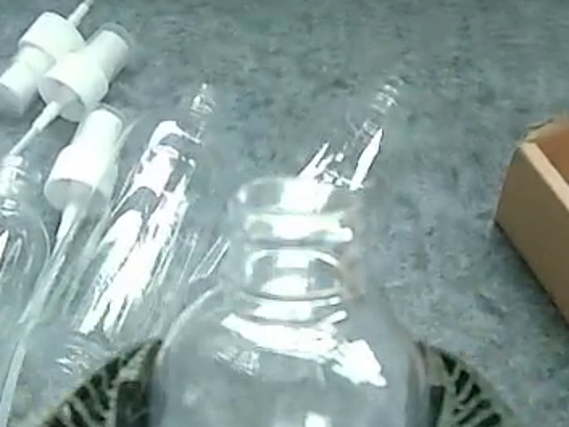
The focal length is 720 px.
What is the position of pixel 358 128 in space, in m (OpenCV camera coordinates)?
(0.029, -0.033, 0.285)

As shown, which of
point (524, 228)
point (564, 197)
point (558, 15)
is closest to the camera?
point (564, 197)

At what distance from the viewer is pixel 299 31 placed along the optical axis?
1.047 feet

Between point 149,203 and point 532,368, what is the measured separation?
14.1 cm

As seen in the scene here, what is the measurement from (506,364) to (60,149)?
0.181 m

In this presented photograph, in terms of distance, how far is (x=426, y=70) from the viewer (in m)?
0.303

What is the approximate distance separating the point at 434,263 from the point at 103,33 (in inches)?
6.40

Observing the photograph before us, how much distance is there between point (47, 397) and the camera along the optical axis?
0.222 metres

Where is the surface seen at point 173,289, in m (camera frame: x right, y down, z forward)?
(-0.038, 0.026, 0.244)

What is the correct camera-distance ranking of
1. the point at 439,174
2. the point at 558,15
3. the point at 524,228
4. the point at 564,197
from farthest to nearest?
the point at 558,15, the point at 439,174, the point at 524,228, the point at 564,197

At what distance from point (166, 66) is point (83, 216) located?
0.286 ft

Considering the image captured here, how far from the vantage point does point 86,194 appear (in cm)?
25.1

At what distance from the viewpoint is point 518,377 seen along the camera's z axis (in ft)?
0.734

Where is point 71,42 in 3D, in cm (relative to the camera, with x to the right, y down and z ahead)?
(-8.7, -7.0, 29.5)

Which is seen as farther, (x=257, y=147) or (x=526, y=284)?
(x=257, y=147)

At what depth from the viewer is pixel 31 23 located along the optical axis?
32.6 centimetres

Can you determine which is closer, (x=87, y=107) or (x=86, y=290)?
(x=86, y=290)

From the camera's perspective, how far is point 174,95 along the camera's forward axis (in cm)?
29.8

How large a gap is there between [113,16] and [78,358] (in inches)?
6.61

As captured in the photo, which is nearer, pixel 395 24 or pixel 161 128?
pixel 161 128

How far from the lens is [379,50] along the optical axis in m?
0.311

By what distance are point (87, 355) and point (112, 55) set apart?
12.7 cm

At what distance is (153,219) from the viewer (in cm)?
26.1
